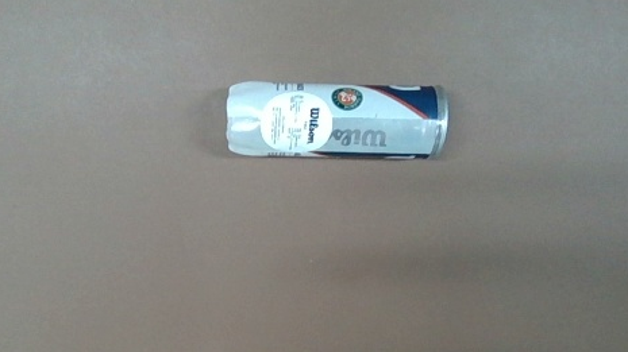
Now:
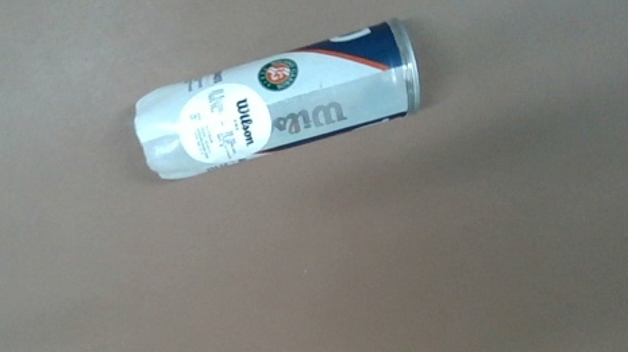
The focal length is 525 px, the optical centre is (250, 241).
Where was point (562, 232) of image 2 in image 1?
[513, 286]
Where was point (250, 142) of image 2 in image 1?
[310, 141]
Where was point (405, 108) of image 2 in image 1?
[429, 152]
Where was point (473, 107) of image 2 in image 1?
[474, 170]
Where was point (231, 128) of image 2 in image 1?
[301, 126]
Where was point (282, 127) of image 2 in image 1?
[338, 137]
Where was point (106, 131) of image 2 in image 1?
[191, 102]
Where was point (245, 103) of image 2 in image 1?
[317, 111]
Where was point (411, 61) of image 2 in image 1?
[444, 119]
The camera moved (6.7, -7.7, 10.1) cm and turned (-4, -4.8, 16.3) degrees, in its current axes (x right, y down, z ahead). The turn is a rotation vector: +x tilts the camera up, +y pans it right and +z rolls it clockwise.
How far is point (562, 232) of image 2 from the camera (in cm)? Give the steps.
Same point in image 1: (513, 286)
Lens distortion: small
Without the rotation = (513, 286) rotated by (4, 4.8, -16.3) degrees = (567, 165)
Parallax in y = 165 - 232 = -67 px
Pixels from centre = 165 - 241 = -76 px
Depth = (focal length * move down - pixels from centre * move ahead) / parallax = (525 * (-7.7) - (-76) * 10.1) / (-67) = (-4042.5 - (-767.6)) / (-67) = -3274.9 / (-67) = 48.9 cm
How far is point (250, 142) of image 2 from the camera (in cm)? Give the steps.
Same point in image 1: (310, 141)
Lens distortion: small
Without the rotation = (310, 141) rotated by (4, 4.8, -16.3) degrees = (319, 82)
Parallax in x = 319 - 250 = 69 px
Pixels from centre = 319 - 250 = 69 px
Depth = (focal length * move right - pixels from centre * move ahead) / parallax = (525 * 6.7 - 69 * 10.1) / 69 = (3517.5 - 696.9) / 69 = 2820.6 / 69 = 40.9 cm
